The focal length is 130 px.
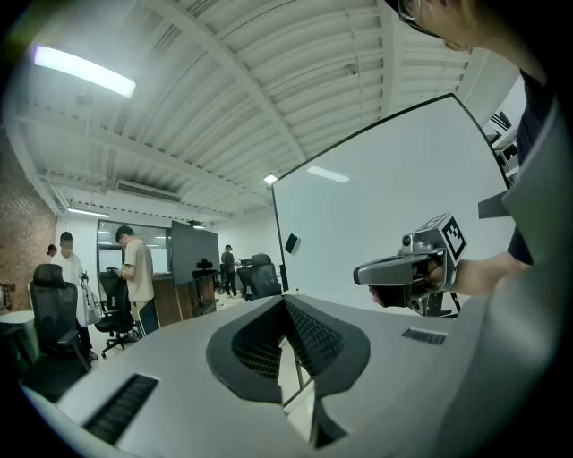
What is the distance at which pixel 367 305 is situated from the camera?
490 millimetres

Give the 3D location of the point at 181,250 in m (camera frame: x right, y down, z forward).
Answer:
(-1.177, 0.288, 1.332)

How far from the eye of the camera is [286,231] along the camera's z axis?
825 mm

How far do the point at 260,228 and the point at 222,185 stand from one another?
208.2 cm

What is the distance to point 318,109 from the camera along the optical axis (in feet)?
4.879

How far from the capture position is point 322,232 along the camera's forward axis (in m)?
0.663

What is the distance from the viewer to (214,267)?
6.983ft

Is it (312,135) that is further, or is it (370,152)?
(312,135)

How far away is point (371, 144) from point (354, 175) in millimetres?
172

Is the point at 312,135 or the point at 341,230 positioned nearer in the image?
the point at 341,230

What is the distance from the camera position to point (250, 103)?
127.0 centimetres

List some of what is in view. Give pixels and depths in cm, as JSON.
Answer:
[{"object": "whiteboard", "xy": [377, 197], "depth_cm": 49.2}]

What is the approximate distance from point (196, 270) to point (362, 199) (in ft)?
6.509

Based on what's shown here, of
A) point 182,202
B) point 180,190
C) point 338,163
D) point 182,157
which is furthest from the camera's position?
point 182,202

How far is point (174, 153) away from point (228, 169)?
3.540ft

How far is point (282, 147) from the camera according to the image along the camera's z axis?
2.180 meters

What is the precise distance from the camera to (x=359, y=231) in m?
0.541

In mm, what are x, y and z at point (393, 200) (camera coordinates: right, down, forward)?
(442, -98, 448)
